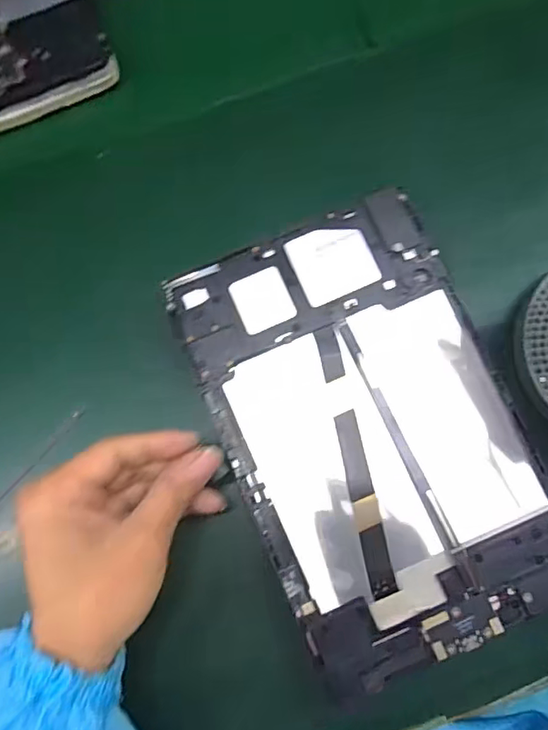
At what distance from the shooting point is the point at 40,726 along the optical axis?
203 millimetres

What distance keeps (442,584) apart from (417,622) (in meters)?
0.02

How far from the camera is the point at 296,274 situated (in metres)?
0.30

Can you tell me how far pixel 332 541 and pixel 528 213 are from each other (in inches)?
9.08

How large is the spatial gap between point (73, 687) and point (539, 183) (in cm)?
36.8

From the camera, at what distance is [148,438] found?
0.835 ft

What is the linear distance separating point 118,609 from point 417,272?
0.744 feet

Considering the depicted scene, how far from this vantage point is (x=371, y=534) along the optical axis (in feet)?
0.89

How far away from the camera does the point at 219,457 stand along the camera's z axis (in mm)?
259

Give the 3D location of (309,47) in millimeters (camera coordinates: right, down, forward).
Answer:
(25, -208, 369)

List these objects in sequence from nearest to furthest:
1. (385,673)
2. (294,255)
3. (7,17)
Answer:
(385,673) → (294,255) → (7,17)

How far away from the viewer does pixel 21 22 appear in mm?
349

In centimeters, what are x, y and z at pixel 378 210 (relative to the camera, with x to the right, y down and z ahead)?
(6.0, -8.6, 30.6)

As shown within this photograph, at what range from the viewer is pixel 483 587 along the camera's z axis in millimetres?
260

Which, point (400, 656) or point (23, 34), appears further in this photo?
point (23, 34)

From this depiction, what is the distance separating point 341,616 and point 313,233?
0.686ft

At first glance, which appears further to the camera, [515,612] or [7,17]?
[7,17]

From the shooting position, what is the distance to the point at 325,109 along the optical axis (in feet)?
1.24

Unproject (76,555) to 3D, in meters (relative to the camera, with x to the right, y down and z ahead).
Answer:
(-0.084, 0.082, 0.228)

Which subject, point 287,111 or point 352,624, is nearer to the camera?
point 352,624

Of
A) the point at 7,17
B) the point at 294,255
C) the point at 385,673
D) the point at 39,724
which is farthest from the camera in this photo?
the point at 7,17

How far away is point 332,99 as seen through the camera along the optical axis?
0.38 meters

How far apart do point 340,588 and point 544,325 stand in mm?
191
